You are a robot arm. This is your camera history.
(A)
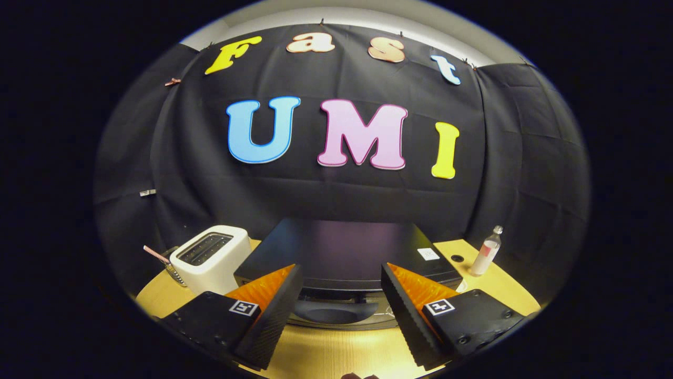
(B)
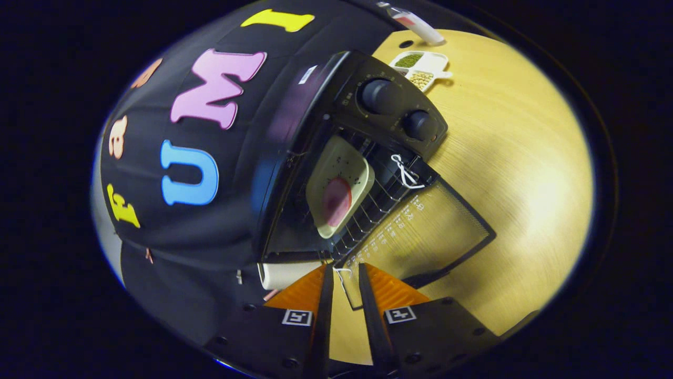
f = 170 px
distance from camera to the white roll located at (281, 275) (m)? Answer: 0.316 m
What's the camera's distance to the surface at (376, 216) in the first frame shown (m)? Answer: 0.731 m
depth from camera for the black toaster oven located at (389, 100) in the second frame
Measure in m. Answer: 0.116 m
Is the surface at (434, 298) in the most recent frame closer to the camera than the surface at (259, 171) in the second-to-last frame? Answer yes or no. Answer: yes
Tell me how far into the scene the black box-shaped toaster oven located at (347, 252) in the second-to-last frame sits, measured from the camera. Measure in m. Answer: 0.257 m
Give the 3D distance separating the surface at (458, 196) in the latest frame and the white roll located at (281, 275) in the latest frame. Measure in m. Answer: 0.363 m
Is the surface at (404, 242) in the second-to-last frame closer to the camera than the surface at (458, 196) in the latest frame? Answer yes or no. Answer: no
